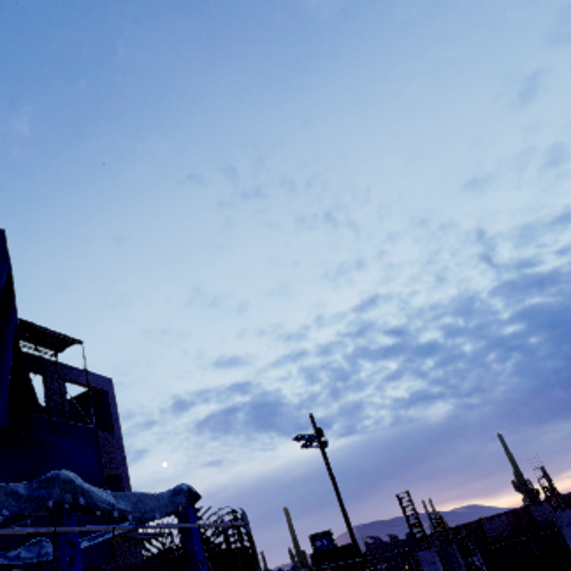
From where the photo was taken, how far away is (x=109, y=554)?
18922 millimetres

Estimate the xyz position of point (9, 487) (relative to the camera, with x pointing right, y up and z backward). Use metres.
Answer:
(-2.04, -1.50, -3.87)

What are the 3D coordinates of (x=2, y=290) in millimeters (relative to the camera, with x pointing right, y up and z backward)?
(-10598, -207, -19708)

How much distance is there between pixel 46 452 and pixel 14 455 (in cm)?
144

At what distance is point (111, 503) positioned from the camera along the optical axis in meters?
4.66

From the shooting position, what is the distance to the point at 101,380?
26.0 meters

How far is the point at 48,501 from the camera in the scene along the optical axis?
4031 millimetres

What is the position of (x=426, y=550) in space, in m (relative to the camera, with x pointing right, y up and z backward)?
(5.21, -10.17, -22.24)

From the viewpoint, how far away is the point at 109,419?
83.7ft

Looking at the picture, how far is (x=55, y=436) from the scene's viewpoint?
62.4ft

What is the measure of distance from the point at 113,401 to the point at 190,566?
22.0 metres

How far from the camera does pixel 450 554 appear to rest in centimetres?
2638

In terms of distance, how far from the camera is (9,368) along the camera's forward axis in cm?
1773

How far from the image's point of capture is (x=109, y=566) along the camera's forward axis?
4.78 m

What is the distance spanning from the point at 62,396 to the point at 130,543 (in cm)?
678

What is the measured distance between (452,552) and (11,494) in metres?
26.6

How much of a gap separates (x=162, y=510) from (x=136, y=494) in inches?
14.3
